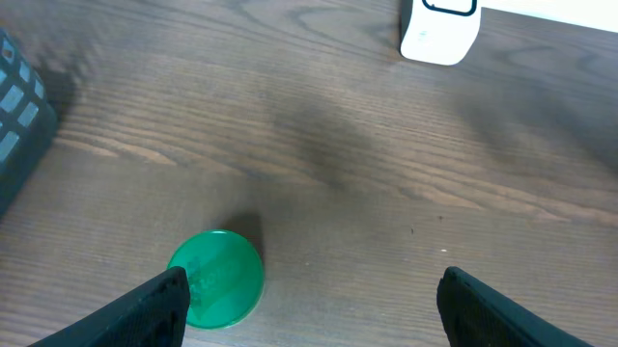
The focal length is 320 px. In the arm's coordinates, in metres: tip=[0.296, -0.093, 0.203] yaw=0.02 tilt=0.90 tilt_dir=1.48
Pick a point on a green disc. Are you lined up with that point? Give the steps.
Green disc: at (217, 256)
Going straight down, the gripper lands at: (275, 307)
Gap right in the picture ≈ -0.044 m
Gap up in the picture ≈ 0.029 m
Picture right, in the arm's axes = (cos(yaw), sin(yaw)) = (cos(0.02), sin(0.02)) = (1.000, 0.020)
Picture up, in the arm's axes = (-sin(yaw), cos(yaw)) = (-0.020, 1.000)
Move = gap right × picture right + gap up × picture up = -0.044 × (1.000, 0.020) + 0.029 × (-0.020, 1.000) = (-0.045, 0.028) m
Target = tip + move = (0.296, -0.093) + (-0.045, 0.028) = (0.251, -0.065) m
Distance to move = √((-0.045)² + 0.028²) = 0.053 m
Lined up (within 0.02 m)? 0.053 ≥ 0.02, so no
